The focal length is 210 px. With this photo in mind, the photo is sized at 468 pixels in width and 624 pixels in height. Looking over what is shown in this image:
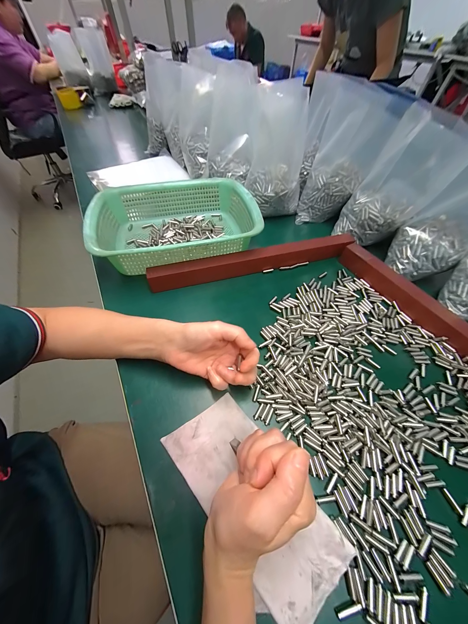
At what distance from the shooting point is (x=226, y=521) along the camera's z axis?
0.14 metres

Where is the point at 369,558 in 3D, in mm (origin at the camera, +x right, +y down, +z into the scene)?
(122, 221, 189)

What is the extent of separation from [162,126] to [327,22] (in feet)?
2.96

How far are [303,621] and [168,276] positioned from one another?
39.3 cm

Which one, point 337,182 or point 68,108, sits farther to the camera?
point 68,108

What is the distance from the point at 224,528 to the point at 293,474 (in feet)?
0.19

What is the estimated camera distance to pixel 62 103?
3.379 ft

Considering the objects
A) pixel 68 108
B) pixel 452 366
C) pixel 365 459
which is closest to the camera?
pixel 365 459

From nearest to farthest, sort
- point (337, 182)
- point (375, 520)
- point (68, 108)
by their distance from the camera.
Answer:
point (375, 520)
point (337, 182)
point (68, 108)

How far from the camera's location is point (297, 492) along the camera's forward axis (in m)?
0.13

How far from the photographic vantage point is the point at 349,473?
225 mm

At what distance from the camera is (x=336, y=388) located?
28.0 cm

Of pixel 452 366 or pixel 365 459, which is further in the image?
pixel 452 366

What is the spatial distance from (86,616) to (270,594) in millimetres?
263

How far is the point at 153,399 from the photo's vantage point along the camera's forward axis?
273 millimetres

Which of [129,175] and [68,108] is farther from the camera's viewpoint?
[68,108]

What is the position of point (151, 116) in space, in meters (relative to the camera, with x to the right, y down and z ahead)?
(-0.261, -0.619, 0.670)

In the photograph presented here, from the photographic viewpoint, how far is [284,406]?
0.27 m

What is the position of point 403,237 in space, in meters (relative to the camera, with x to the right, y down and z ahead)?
(0.301, -0.132, 0.376)

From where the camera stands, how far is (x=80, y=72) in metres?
1.11

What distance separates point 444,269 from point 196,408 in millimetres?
453

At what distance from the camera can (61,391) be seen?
2.007 ft

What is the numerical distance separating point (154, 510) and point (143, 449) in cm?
5.5
